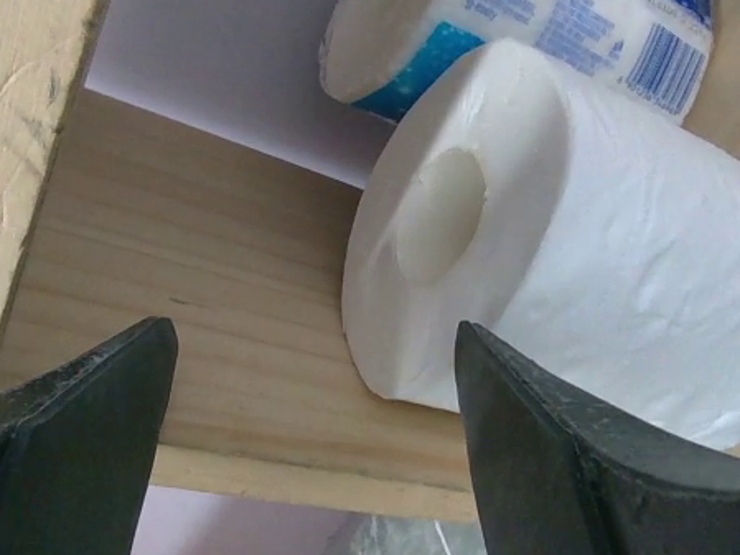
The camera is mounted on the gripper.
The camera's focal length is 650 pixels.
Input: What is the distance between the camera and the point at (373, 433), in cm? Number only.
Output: 17.0
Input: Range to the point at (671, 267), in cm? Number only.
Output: 15.7
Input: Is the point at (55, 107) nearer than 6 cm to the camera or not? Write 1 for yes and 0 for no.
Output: 0
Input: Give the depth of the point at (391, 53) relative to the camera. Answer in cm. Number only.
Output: 21.3
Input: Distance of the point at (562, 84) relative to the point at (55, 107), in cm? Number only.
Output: 11.0
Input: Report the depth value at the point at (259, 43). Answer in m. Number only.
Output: 0.320
